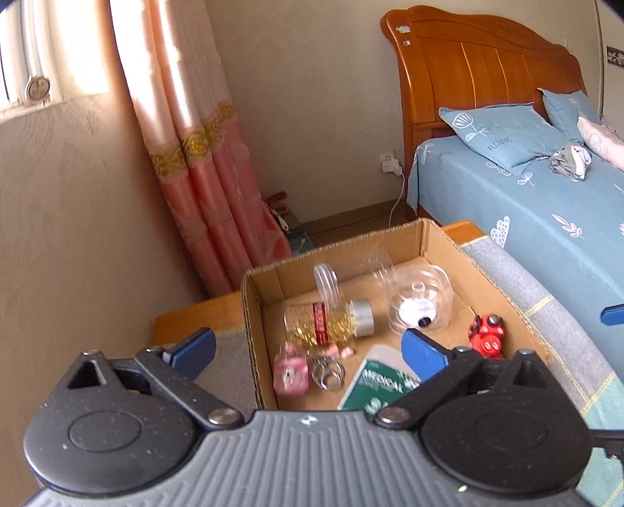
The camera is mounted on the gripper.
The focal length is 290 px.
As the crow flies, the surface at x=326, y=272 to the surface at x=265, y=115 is 100.3 cm.
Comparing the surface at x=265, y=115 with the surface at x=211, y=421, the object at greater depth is the surface at x=265, y=115.
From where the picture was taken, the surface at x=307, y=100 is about 109.9 cm away.
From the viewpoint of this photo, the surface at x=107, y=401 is 5.5 cm away.
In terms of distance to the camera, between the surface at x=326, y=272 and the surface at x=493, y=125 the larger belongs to the surface at x=493, y=125.
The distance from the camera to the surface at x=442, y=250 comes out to 34.7 cm.
